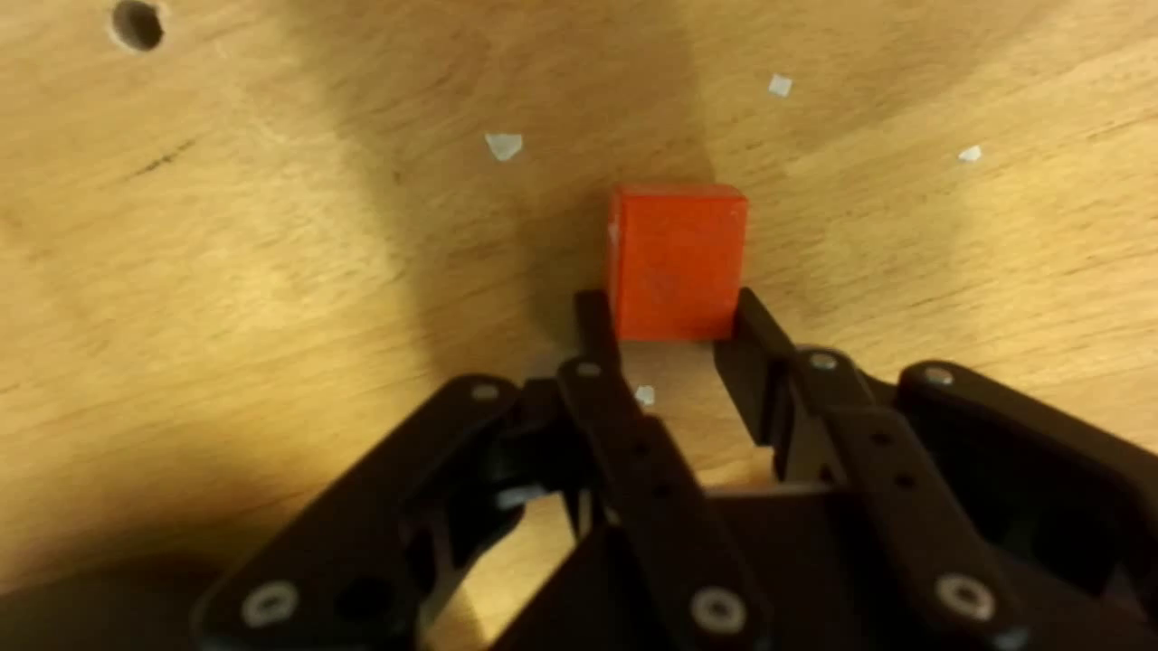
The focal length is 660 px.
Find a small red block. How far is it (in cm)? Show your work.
Location: (677, 222)
Endpoints: (677, 185), (677, 339)
Size in the image = 339 - 185 = 154 px
Physical size ≈ 3.4 cm
Distance from the camera = focal length * physical size / size in the image = 660 * 3.4 / 154 = 14.6 cm
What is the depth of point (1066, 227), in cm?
16.7
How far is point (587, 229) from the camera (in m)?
0.161
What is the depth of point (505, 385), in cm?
11.9
